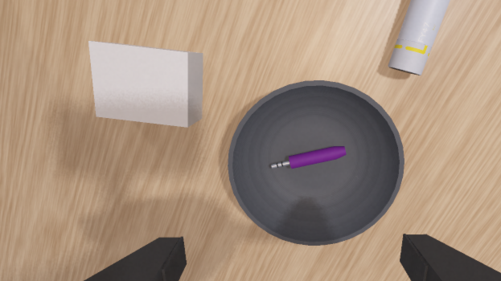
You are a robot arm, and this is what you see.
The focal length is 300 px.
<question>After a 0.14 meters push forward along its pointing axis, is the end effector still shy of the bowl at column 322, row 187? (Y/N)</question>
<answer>N</answer>
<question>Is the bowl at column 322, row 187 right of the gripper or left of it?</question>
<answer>For the bowl at column 322, row 187, it's right.</answer>
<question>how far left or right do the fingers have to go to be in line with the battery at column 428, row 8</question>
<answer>It's 0.077 meters to the right.</answer>
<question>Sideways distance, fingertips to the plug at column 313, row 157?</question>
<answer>For the plug at column 313, row 157: 0.016 meters to the right.</answer>
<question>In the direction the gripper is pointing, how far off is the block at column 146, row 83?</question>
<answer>Roughly 0.085 meters ahead of the tips.</answer>
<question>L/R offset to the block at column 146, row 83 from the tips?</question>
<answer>Best guess: 0.085 meters to the left.</answer>
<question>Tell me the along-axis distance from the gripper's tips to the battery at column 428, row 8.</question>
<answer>0.084 meters forward.</answer>
